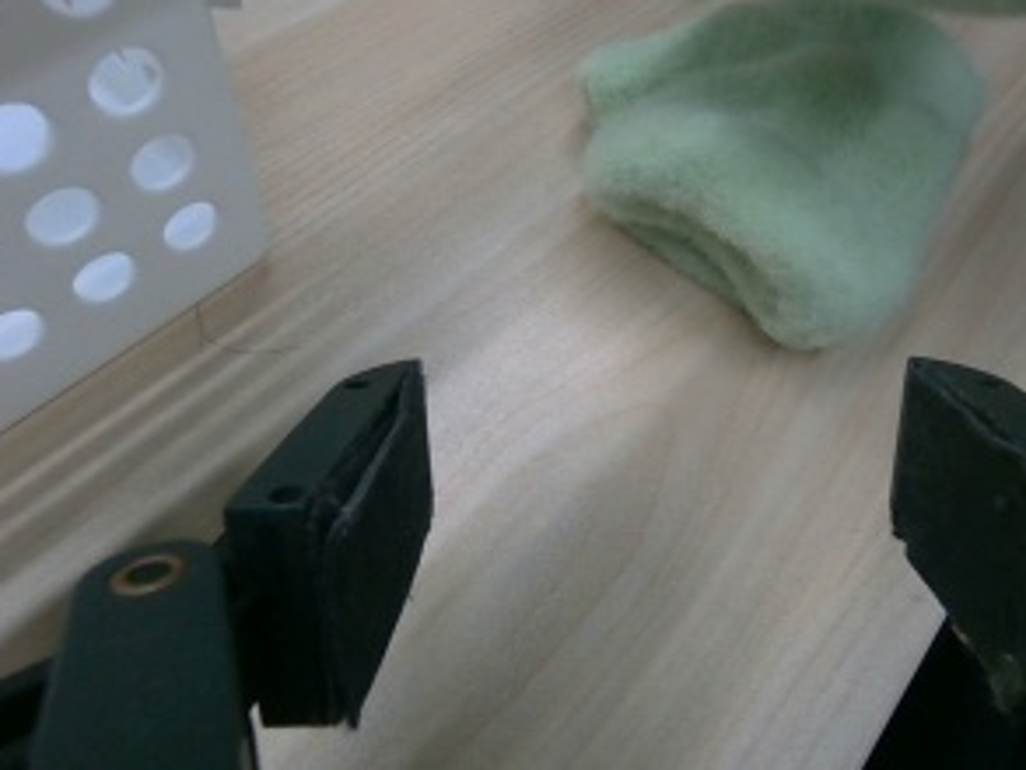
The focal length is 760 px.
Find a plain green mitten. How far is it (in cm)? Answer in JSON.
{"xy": [782, 117], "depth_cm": 15.7}
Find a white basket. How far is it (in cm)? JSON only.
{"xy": [61, 204], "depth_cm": 10.1}
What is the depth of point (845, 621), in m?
0.13
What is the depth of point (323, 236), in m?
0.15
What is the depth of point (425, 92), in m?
0.18
